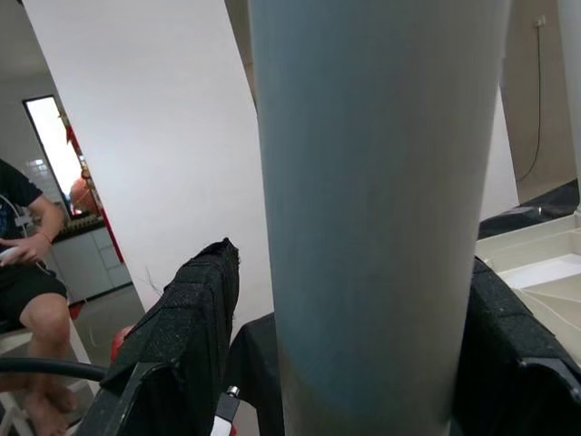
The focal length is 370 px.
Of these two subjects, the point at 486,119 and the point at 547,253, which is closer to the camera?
the point at 486,119

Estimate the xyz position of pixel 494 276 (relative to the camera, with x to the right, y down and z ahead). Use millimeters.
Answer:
(42, 13, 74)

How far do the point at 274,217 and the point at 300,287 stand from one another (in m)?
0.013

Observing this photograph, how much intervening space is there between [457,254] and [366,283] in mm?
16

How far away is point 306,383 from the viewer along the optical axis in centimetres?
7.1

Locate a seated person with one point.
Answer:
(26, 272)

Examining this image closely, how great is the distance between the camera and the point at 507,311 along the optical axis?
6.5 centimetres

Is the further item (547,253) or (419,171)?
(547,253)

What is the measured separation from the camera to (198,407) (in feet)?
0.217

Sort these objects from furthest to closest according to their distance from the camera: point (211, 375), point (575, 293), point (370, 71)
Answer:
point (575, 293), point (211, 375), point (370, 71)

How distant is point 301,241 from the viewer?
0.060 m

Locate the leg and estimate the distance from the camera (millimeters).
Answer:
(373, 228), 54 millimeters

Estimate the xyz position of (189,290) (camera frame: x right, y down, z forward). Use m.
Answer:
(-0.021, 0.015, 0.074)

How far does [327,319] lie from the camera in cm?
6.2

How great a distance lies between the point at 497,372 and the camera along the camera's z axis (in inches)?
2.39

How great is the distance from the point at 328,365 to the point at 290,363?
0.013m

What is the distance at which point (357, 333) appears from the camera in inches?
2.37

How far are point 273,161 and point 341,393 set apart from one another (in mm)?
43

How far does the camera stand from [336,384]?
6.5 cm
